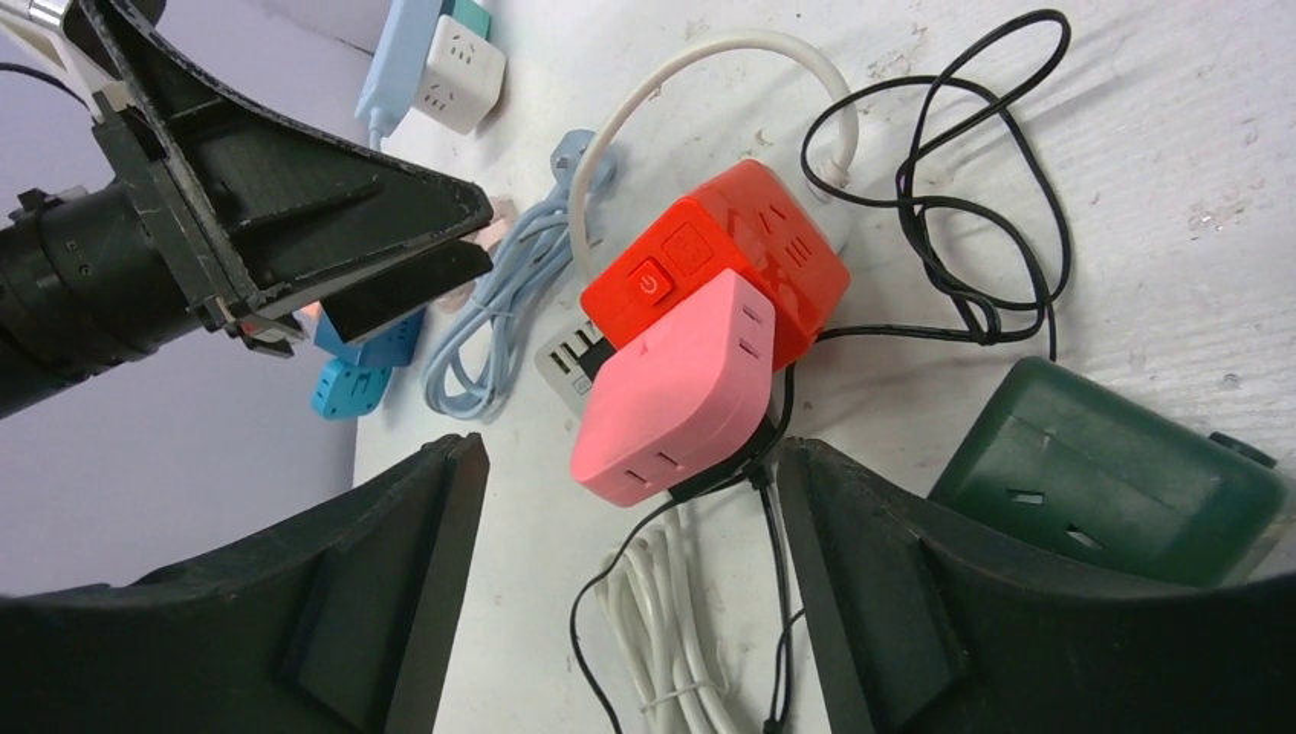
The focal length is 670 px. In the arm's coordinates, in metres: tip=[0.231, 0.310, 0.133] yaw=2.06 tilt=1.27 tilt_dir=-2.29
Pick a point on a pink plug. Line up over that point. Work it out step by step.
Pink plug: at (682, 386)
Going straight down, the gripper lands at: (709, 455)
Offset right in the picture: about -0.005 m
Offset up in the picture: about 0.018 m
Picture right, in the arm's axes = (cos(yaw), sin(yaw)) = (cos(2.06), sin(2.06)) = (-0.470, 0.883)
Picture up, in the arm's axes = (-sin(yaw), cos(yaw)) = (-0.883, -0.470)
Move = offset right * picture right + offset up * picture up = -0.005 * (-0.470, 0.883) + 0.018 * (-0.883, -0.470) = (-0.014, -0.013) m
Goal = tip + move = (0.231, 0.310) + (-0.014, -0.013) = (0.217, 0.297) m
Distance to move = sqrt((-0.014)^2 + (-0.013)^2) = 0.019 m
Lined up before moving (within 0.02 m)? 0.019 < 0.02, so yes
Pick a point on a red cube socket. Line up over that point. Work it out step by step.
Red cube socket: at (740, 228)
Going straight down, the gripper lands at: (709, 455)
Offset right in the picture: about -0.006 m, ignoring height (the point only appears right of the landing spot because of the viewpoint)
Offset up in the picture: about 0.070 m
Picture right, in the arm's axes = (cos(yaw), sin(yaw)) = (cos(2.06), sin(2.06)) = (-0.470, 0.883)
Picture up, in the arm's axes = (-sin(yaw), cos(yaw)) = (-0.883, -0.470)
Move = offset right * picture right + offset up * picture up = -0.006 * (-0.470, 0.883) + 0.070 * (-0.883, -0.470) = (-0.059, -0.038) m
Goal = tip + move = (0.231, 0.310) + (-0.059, -0.038) = (0.172, 0.272) m
Distance to move = sqrt((-0.059)^2 + (-0.038)^2) = 0.070 m
Lined up before moving (within 0.02 m)? 0.070 >= 0.02, so no
